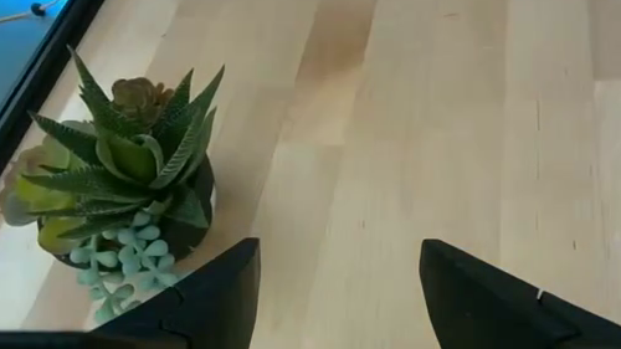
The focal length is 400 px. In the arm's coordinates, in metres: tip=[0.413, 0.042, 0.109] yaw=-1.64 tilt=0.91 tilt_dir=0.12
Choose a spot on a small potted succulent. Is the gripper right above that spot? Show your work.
Small potted succulent: pixel (133, 165)
Where the gripper would land: (371, 337)
Error right in the image ≈ -0.090 m
Error up in the image ≈ 0.059 m
Image right, in the arm's axes = (cos(yaw), sin(yaw)) = (cos(-1.64), sin(-1.64)) = (-0.069, -0.998)
Image up, in the arm's axes = (-sin(yaw), cos(yaw)) = (0.998, -0.069)
Move = error right × image right + error up × image up = -0.090 × (-0.069, -0.998) + 0.059 × (0.998, -0.069) = (0.065, 0.086) m
New position = tip + move = (0.413, 0.042) + (0.065, 0.086) = (0.478, 0.128) m
Distance to move = √(0.065² + 0.086²) = 0.108 m
Lined up (within 0.02 m)? 0.108 ≥ 0.02, so no
